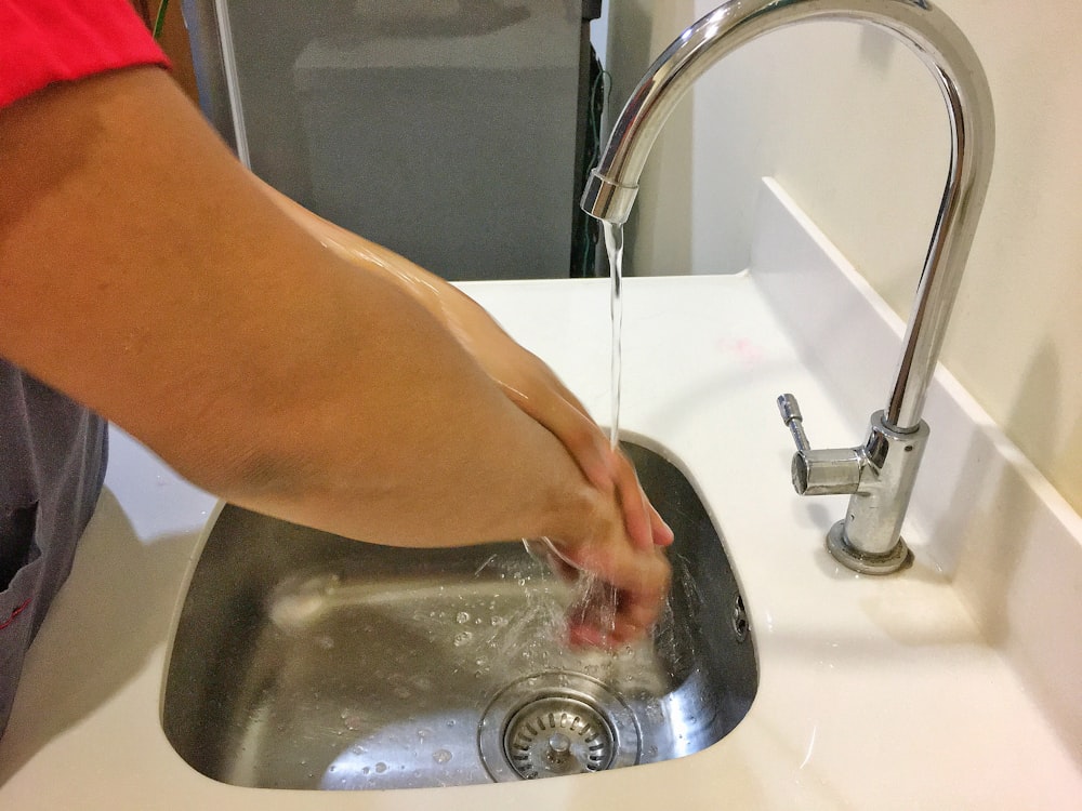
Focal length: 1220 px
Longest dimension, the drain strainer vs the stainless steel sink basin: which is greater?
(A) the drain strainer (B) the stainless steel sink basin

B

Next: the faucet handle lever or the stainless steel sink basin, which is closer to the camera?
(A) the stainless steel sink basin (B) the faucet handle lever

B

